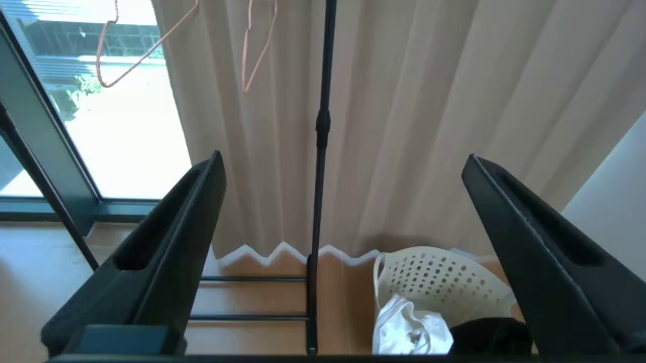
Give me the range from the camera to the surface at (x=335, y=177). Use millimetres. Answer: about 1166 millimetres
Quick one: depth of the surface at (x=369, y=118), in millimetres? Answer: about 983 millimetres
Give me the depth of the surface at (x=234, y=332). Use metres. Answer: about 1.149 metres
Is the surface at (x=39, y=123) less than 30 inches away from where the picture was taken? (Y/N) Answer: N
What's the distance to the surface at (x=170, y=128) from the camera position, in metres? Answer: about 1.251 metres
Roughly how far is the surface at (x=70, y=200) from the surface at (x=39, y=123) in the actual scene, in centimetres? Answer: about 33.1 centimetres
